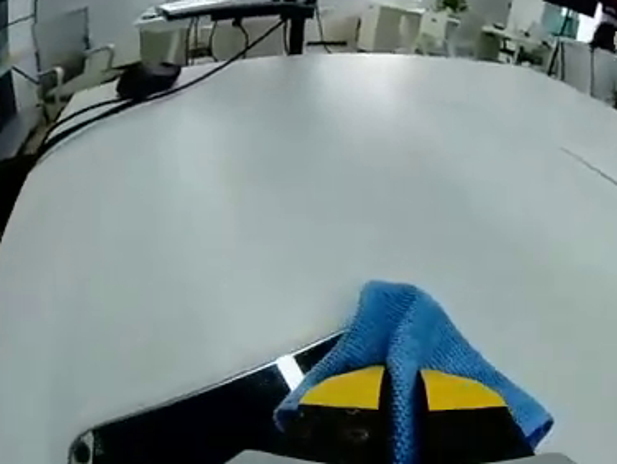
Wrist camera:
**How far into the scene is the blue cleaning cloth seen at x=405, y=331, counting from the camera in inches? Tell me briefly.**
Roughly 4.7 in.

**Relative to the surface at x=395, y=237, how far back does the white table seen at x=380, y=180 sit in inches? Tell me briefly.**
About 2.0 in.

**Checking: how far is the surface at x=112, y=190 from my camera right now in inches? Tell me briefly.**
Approximately 9.4 in.

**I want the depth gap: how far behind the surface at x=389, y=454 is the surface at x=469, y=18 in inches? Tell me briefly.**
About 100.6 in further away.

